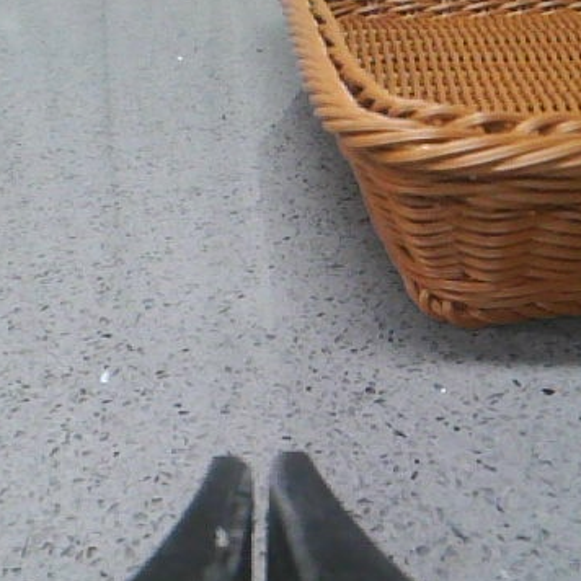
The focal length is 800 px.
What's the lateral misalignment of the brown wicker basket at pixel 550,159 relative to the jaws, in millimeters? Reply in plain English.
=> Roughly 62mm to the right for the brown wicker basket at pixel 550,159.
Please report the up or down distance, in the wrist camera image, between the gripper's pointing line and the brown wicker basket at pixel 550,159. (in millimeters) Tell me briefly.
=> Approximately 45mm up.
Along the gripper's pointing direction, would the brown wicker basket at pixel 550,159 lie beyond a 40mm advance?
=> Yes.
